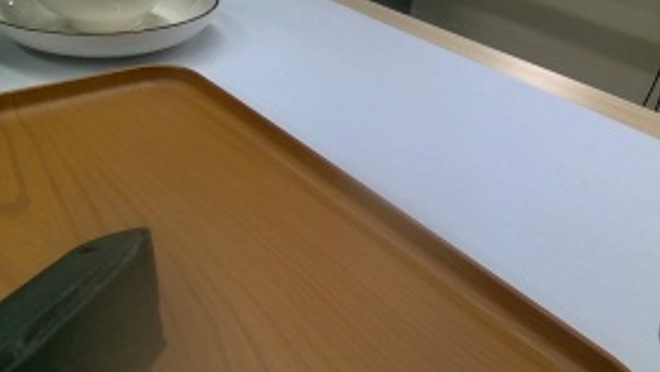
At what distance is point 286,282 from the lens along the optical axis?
227 millimetres

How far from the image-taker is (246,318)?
0.690ft

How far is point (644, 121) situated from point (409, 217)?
29.9 centimetres

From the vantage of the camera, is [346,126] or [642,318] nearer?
[642,318]

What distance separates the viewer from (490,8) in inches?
60.11

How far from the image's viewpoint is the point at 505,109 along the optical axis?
389mm

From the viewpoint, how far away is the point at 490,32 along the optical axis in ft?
5.115

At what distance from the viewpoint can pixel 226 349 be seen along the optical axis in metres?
0.197

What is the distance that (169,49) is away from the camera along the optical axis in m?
0.447

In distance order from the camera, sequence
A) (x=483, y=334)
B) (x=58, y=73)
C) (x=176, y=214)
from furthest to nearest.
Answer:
(x=58, y=73) > (x=176, y=214) > (x=483, y=334)

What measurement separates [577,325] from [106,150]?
10.39 inches

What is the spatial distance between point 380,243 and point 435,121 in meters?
0.146

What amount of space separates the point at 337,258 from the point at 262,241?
36 mm

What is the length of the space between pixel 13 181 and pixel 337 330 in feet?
0.626

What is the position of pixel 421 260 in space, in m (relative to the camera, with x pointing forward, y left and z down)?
(0.242, -0.043, 0.035)

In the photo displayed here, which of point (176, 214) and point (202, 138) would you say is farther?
point (202, 138)

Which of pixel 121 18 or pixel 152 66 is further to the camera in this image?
pixel 121 18

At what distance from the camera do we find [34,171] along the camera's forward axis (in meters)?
0.287

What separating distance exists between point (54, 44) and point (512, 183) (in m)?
0.336

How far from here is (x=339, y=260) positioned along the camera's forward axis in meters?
0.240

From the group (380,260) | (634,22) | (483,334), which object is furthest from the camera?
(634,22)

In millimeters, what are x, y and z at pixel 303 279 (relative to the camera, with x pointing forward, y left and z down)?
(229, 11, 41)

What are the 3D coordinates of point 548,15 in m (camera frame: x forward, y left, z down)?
(1.409, -0.599, -0.466)
